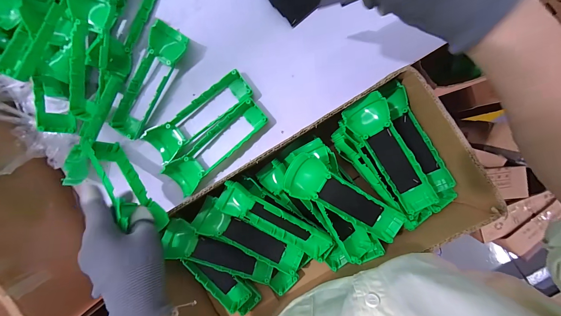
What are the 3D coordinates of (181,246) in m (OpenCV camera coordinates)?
(-0.144, 0.129, 0.348)

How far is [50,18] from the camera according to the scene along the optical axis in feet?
0.949

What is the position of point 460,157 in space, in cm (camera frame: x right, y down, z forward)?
(21.4, -0.1, 28.4)

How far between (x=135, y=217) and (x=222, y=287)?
17.9cm

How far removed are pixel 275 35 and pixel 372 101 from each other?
158mm

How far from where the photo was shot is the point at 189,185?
1.148ft

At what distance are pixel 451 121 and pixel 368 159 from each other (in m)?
0.099

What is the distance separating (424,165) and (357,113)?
0.445 ft

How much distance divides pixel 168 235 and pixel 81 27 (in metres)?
0.290

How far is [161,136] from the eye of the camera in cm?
34.3

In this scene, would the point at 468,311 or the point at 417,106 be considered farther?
the point at 417,106

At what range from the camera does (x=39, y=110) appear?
32.2 centimetres

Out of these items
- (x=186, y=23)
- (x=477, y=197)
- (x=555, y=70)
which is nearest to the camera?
(x=555, y=70)

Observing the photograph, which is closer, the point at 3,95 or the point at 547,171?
the point at 547,171

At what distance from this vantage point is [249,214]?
0.339 meters

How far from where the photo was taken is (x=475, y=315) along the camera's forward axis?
171mm

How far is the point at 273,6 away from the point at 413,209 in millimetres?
327

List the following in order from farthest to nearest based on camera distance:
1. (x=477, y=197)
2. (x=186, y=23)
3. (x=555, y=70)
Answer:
1. (x=186, y=23)
2. (x=477, y=197)
3. (x=555, y=70)

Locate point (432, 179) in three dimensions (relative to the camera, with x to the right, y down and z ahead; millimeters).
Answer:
(215, 30, 338)

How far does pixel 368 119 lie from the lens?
294 millimetres

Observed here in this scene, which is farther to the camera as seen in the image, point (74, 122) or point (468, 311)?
point (74, 122)

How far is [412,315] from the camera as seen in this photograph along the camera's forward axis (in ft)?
0.608

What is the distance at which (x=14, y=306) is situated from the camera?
0.872 feet
